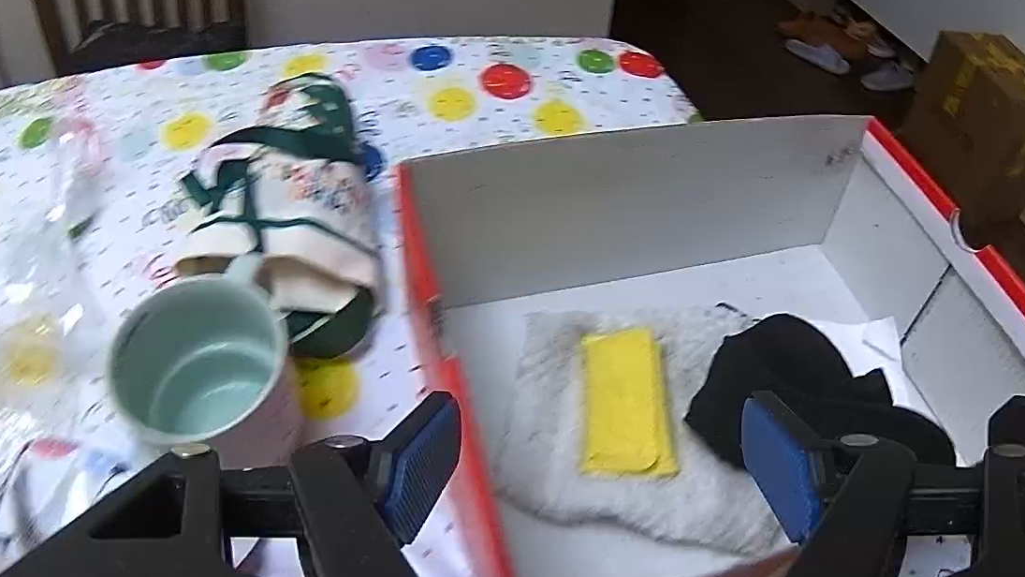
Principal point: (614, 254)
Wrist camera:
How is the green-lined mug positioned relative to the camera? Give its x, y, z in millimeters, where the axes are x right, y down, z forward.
(-197, 67, 302)
